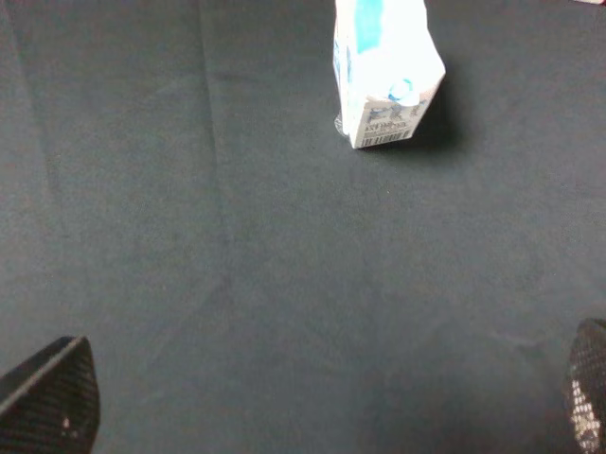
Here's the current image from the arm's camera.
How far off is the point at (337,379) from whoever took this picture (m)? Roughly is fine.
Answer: 0.37 m
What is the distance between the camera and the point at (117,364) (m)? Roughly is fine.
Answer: 0.36 m
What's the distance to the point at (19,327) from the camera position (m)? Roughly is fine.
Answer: 0.36 m
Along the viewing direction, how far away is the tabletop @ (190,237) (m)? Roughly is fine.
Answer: 0.38 m
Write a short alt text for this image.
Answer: A white and blue carton on a dark surface, seen from between two gripper fingers.
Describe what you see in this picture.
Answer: A dark, slightly creased surface that looks like cloth fills most of the view. A white and light blue box or carton with a barcode on its end sits near the top. Dark, textured gripper fingertips show at the lower left and right edges.
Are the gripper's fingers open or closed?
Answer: Wide open
